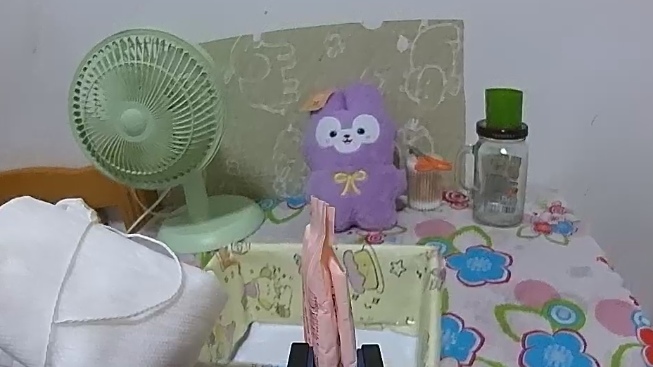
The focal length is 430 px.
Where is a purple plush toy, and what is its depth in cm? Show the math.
Location: (350, 136)
Edges: (310, 168), (393, 152)
Span in the image = √((393 − 310)² + (168 − 152)²) = 85 px
Actual span ≈ 11.9 cm
Depth = focal length × actual span / span in the image = 430 × 11.9 / 85 = 60.2 cm
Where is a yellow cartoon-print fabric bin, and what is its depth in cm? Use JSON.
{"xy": [392, 282], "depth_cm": 37.0}
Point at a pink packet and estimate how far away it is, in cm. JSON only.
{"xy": [326, 307], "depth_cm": 12.7}
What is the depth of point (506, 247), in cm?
52.4
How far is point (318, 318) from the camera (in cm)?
12.7
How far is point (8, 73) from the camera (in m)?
0.662
